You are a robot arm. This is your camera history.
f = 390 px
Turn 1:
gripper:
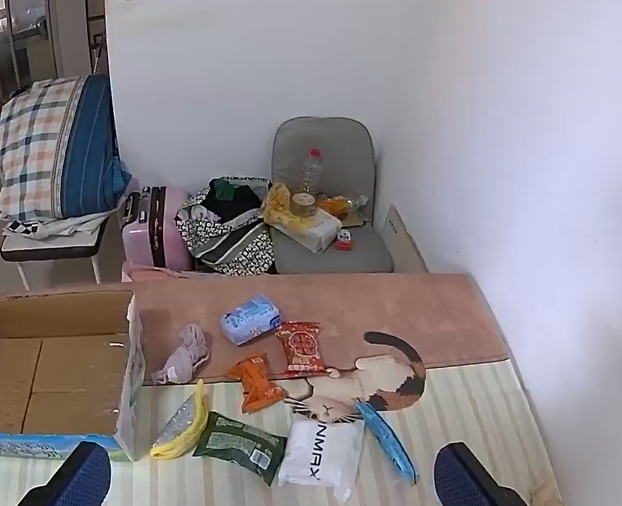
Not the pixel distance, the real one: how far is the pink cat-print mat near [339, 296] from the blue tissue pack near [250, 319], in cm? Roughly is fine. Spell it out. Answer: Twenty-two centimetres
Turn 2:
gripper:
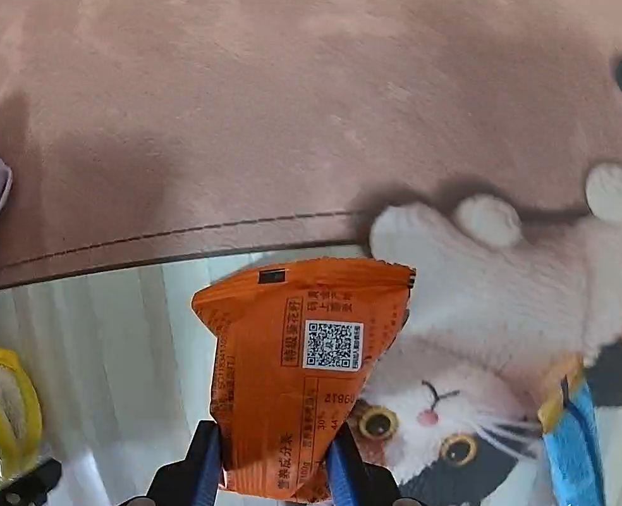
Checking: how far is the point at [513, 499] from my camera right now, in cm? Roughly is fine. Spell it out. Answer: Fifteen centimetres
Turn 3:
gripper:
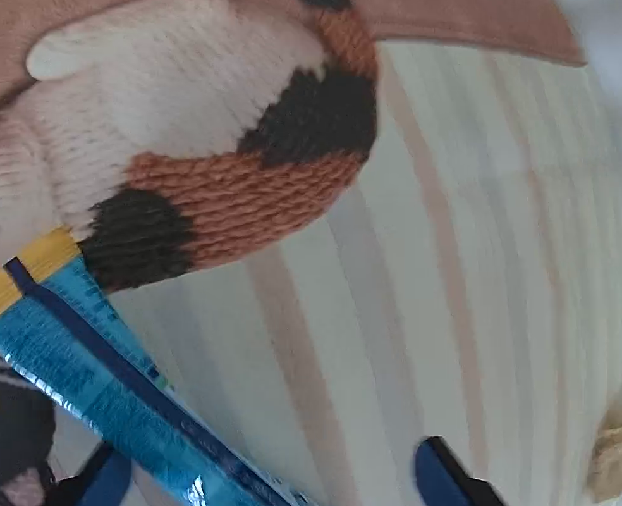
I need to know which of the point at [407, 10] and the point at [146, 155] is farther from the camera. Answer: The point at [407, 10]
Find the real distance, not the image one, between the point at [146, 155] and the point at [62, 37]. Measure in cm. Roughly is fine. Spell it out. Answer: Seven centimetres
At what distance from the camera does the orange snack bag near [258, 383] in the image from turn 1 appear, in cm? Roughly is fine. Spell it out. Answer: Fifty-nine centimetres
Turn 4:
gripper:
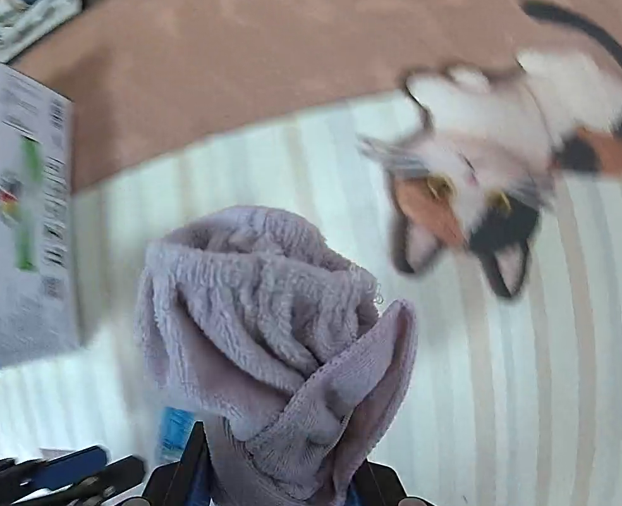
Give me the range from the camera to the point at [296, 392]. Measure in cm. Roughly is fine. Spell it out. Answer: Eight centimetres
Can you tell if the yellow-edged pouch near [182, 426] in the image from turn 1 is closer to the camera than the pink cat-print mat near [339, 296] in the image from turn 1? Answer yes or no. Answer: Yes
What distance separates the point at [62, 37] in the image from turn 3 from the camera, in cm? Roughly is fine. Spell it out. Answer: Thirteen centimetres
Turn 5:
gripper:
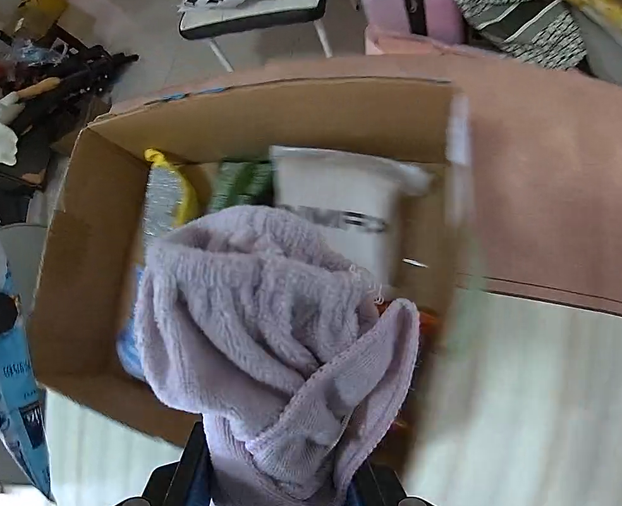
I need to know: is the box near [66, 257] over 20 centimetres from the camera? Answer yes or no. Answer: Yes
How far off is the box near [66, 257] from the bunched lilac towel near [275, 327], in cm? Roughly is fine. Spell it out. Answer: Thirty-five centimetres
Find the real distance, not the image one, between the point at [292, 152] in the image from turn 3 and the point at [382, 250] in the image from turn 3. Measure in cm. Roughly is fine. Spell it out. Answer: Six centimetres
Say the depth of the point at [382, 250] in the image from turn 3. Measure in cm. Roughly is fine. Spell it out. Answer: Seventeen centimetres
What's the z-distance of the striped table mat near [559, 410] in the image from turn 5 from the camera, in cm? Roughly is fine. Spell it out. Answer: Twenty-six centimetres
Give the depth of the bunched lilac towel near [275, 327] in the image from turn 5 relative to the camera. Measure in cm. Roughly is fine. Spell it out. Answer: Eight centimetres
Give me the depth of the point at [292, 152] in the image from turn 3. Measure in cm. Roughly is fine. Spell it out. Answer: Sixteen centimetres
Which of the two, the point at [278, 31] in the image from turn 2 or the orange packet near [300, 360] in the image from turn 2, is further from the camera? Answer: The point at [278, 31] in the image from turn 2
